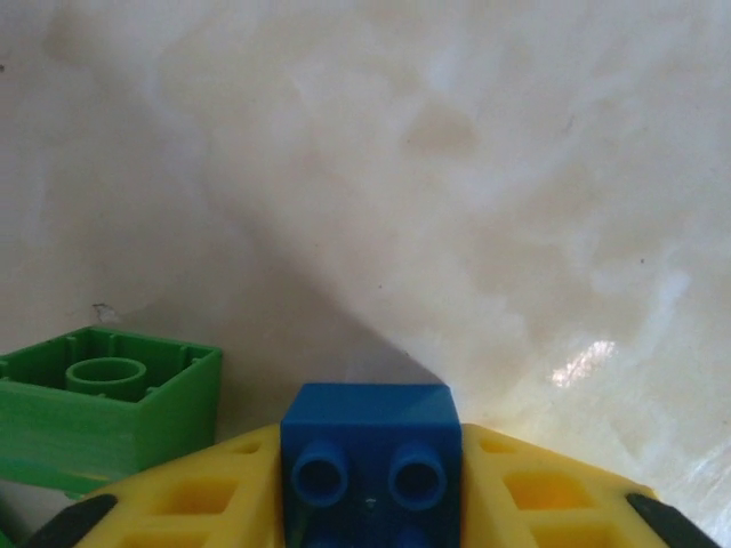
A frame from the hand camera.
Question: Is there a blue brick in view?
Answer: Yes.

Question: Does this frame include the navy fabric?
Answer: No.

